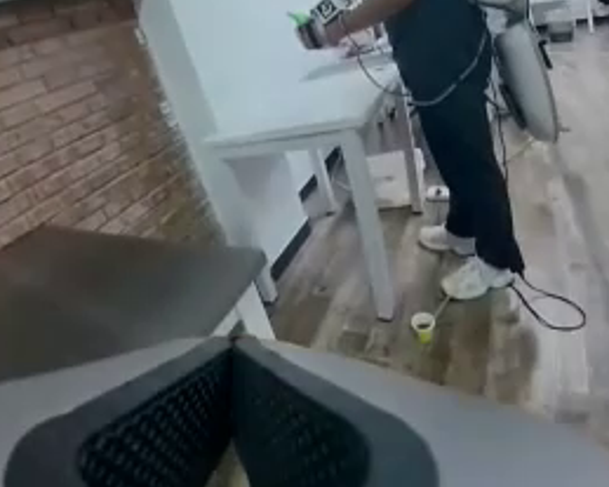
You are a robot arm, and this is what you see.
**Question:** camera to point <3, 64> longer than camera to point <10, 288>?
**Answer:** yes

**Question:** What distance separates point <558, 163> from the camera, in millimeters?
**Answer:** about 1840 mm

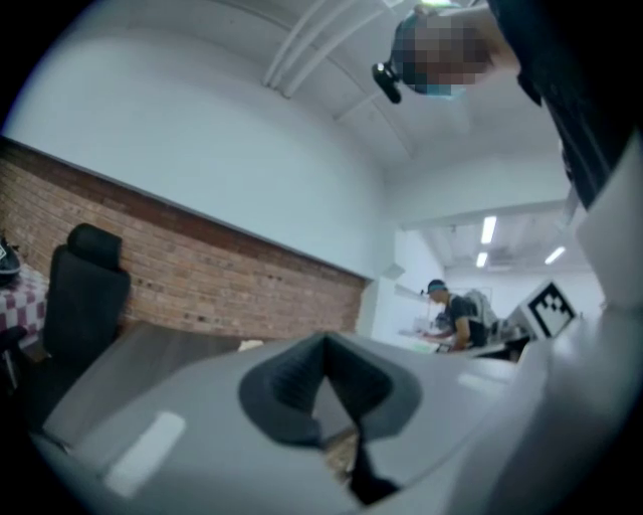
**Question:** camera to point <304, 301> longer than camera to point <447, 237>?
**Answer:** no

**Question:** What distance separates point <383, 316> from the camera, in millimeters?
**Answer:** about 1601 mm

